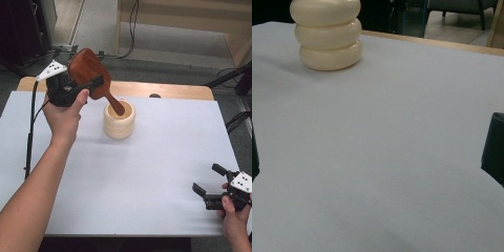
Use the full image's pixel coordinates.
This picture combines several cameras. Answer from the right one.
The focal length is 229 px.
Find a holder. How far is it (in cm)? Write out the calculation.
Pixel: (326, 33)
Opposite edges: (295, 35), (359, 35)
Size in pixels = 359 − 295 = 64 px
Physical size ≈ 9.5 cm
Distance from the camera = focal length × physical size / size in pixels = 229 × 9.5 / 64 = 34.0 cm
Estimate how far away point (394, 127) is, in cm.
22.8
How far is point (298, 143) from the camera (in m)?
0.22
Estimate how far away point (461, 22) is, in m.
3.31
